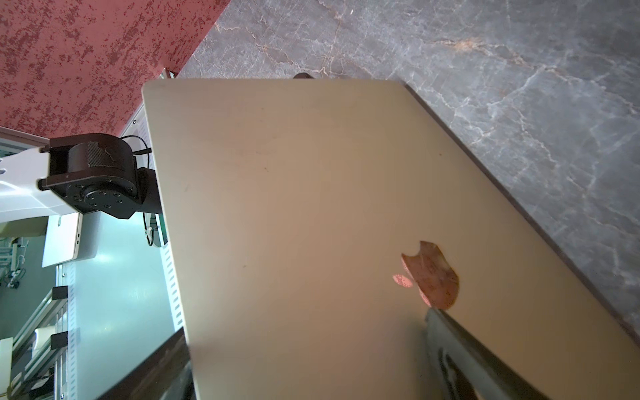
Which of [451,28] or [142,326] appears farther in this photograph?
[142,326]

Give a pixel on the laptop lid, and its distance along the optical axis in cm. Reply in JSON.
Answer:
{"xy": [312, 208], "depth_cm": 11.3}

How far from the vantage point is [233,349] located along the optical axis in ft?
0.237

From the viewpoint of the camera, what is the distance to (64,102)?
0.477m

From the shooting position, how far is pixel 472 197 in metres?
0.158

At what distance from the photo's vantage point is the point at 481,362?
6.3 centimetres

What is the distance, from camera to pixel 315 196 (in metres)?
0.117

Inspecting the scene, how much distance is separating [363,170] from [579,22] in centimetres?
21.1

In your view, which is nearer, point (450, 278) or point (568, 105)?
point (450, 278)

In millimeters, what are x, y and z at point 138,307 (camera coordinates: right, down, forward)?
(-313, 184, 396)

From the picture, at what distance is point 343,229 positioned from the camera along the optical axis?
11.0 centimetres

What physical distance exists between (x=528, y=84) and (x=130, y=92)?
708 mm

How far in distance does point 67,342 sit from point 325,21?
81.6cm

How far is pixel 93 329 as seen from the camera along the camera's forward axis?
46.5 cm

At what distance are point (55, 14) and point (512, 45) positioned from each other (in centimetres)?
66.2

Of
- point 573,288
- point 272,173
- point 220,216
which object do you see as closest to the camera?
point 220,216

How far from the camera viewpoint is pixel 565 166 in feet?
0.537

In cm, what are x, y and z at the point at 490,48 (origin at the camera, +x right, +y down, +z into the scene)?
(15.6, -12.3, 20.0)
